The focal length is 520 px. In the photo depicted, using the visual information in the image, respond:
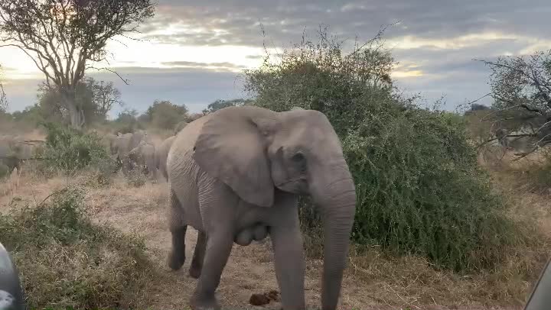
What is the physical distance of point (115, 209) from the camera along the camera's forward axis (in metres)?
9.84

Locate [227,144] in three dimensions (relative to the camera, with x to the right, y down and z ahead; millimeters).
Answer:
(-387, -84, 4219)

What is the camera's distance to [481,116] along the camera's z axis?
14828mm

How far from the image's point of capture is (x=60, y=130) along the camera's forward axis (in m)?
15.6

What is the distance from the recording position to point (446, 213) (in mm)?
7332

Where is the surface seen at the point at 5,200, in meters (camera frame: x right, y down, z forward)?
(-5.35, 0.90, 10.34)

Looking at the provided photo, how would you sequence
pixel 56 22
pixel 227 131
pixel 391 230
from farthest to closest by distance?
pixel 56 22 > pixel 391 230 > pixel 227 131

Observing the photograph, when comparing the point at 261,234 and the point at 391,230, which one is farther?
the point at 391,230

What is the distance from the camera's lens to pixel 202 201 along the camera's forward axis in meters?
4.49

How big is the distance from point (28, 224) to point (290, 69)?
461 centimetres

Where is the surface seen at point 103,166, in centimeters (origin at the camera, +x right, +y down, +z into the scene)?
(-436, 28, 1322)

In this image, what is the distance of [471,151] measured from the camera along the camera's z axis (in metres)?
9.02

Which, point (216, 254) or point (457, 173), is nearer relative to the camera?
point (216, 254)

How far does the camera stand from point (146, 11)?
69.2 ft

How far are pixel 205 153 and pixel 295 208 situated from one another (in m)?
0.89

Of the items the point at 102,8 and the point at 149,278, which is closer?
the point at 149,278

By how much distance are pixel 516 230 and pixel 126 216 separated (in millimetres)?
6484

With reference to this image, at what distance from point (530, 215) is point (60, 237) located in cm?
696

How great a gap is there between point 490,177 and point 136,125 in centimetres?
1597

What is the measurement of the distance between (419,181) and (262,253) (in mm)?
2450

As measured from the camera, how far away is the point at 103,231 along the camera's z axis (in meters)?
6.07

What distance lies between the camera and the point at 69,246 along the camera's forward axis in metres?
5.57

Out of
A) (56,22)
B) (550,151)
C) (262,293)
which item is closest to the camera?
(262,293)
